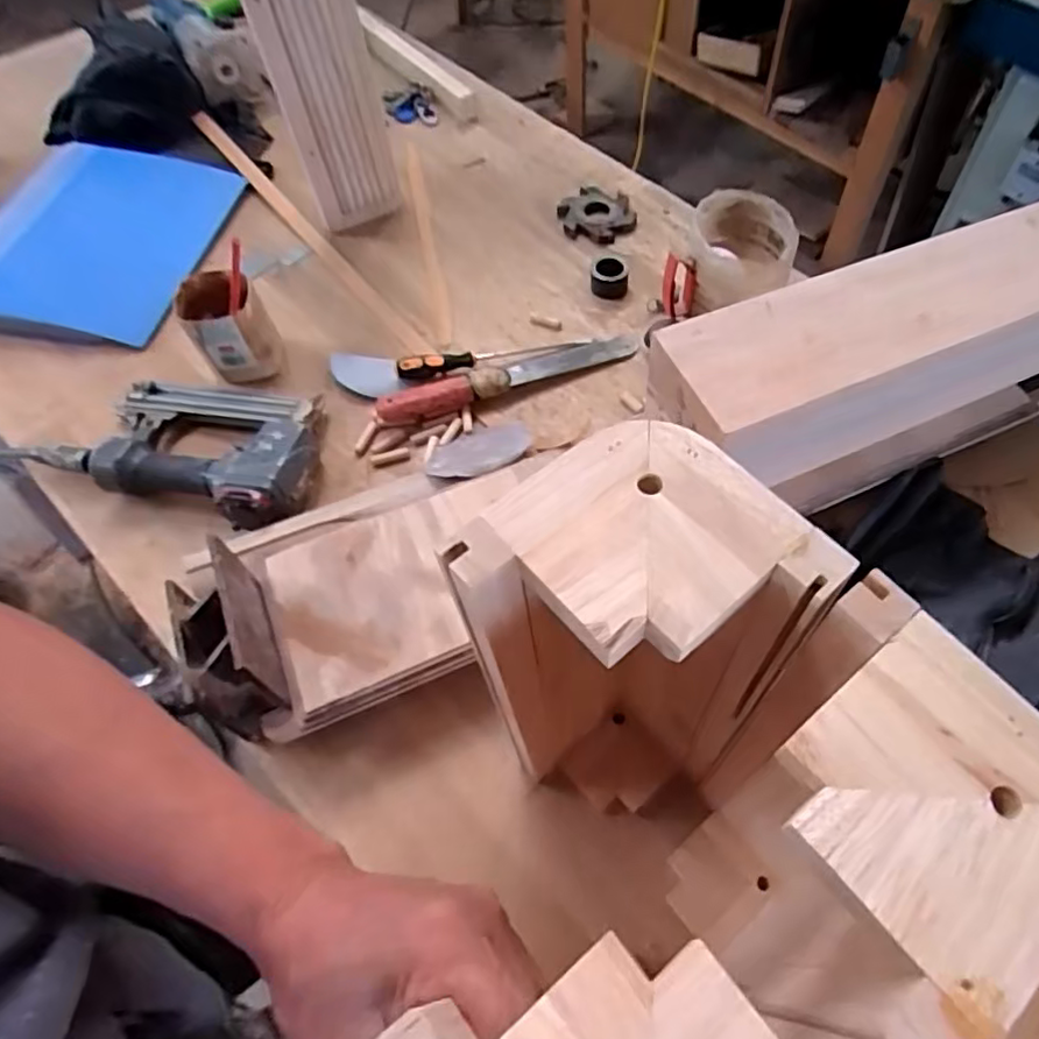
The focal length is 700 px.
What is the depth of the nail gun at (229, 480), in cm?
68.2
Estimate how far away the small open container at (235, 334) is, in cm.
74.9
